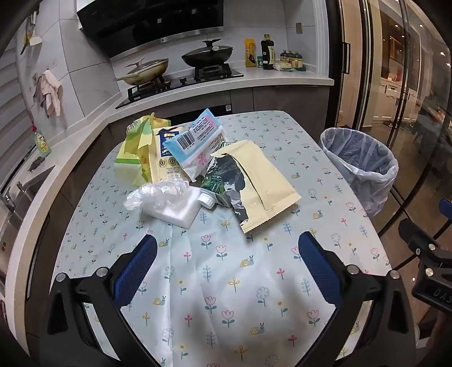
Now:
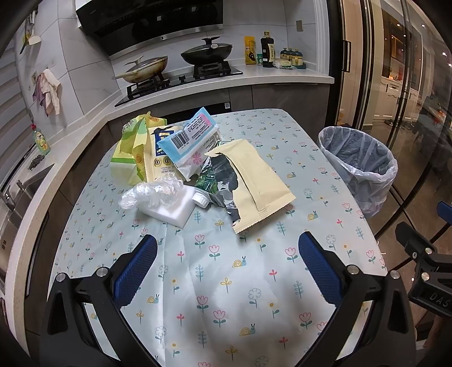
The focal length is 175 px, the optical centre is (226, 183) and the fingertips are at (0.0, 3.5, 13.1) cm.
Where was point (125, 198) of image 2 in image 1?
[130, 198]
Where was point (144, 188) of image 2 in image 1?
[150, 189]
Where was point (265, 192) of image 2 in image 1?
[271, 192]
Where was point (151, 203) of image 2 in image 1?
[157, 204]
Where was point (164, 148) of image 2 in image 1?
[169, 148]
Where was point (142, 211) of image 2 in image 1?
[147, 212]
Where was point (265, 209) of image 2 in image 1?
[272, 209]
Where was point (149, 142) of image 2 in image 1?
[154, 143]
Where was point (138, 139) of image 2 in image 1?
[142, 140]
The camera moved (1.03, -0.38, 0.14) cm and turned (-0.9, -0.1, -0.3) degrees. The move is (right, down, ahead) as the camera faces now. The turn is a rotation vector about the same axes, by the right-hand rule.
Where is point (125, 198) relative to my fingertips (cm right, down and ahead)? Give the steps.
Match in image 1: (130, 198)
Lens distortion: too large to triangulate
Depth ≈ 24.8 cm
Right of the camera ≈ -16.3 cm
Down from the camera ≈ 2.4 cm
Offset = (right, down, depth) - fingertips = (-16.3, 2.4, 24.8) - (0.0, 3.5, 13.1) = (-16.3, -1.1, 11.7) cm
Would closing now pinch that exact spot? no
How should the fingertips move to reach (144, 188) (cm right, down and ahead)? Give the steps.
Match in image 1: (150, 189)
Lens distortion: small
Corrected for the turn = (150, 189) rotated by (0.9, 0.1, 0.3) degrees = (150, 186)
Shift in x = 150 - 144 = 6 px, too small to triangulate
Depth ≈ 24.8 cm
Right of the camera ≈ -12.6 cm
Down from the camera ≈ 0.8 cm
Offset = (right, down, depth) - fingertips = (-12.6, 0.8, 24.8) - (0.0, 3.5, 13.1) = (-12.6, -2.7, 11.7) cm
Would closing now pinch that exact spot? no
